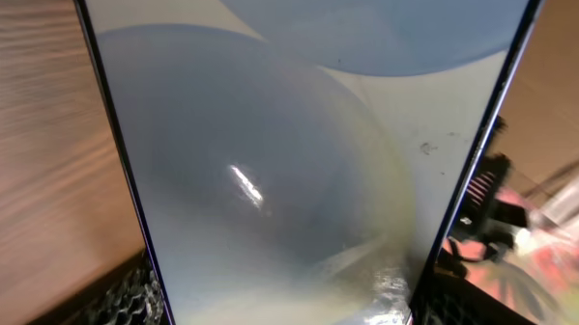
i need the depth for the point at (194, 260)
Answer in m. roughly 0.086 m
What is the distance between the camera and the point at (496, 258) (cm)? roughly 34.8 cm
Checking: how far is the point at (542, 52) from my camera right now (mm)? roughly 653 mm
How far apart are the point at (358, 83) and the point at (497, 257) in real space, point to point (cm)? roughly 37.9 cm
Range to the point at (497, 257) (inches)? roughly 13.6 in
